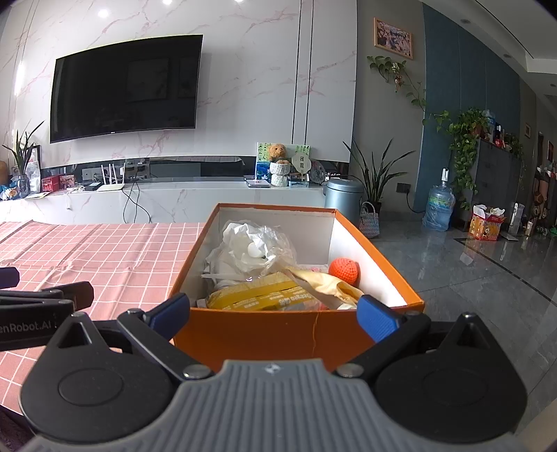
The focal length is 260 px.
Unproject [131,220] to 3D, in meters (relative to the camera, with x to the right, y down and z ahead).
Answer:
(-0.961, -0.093, 1.558)

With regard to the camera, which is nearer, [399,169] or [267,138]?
[267,138]

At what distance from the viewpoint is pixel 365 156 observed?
200.2 centimetres

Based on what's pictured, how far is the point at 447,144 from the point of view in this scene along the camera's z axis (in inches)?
82.21

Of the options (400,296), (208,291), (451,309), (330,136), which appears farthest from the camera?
(330,136)

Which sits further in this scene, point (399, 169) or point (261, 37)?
point (399, 169)

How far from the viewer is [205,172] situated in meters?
1.816

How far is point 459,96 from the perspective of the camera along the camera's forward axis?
6.327ft

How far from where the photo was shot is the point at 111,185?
5.098 feet

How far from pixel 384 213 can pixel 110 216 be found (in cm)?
223.3

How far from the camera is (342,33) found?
5.176 feet

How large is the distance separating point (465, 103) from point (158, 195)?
303.5 centimetres

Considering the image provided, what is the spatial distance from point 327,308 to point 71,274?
17.81 inches

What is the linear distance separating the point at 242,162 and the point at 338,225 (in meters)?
1.535

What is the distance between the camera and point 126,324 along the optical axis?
0.075 m

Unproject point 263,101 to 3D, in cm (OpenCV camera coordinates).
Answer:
(-9.0, -95.8, 169.9)

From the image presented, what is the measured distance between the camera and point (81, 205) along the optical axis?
143.4 cm

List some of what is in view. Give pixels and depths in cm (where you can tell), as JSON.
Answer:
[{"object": "small white ball", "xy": [253, 249], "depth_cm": 32.2}, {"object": "yellow packet", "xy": [251, 296], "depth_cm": 25.0}, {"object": "cream-coloured pouch", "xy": [324, 282], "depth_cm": 29.2}, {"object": "orange crocheted ball", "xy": [344, 271]}]
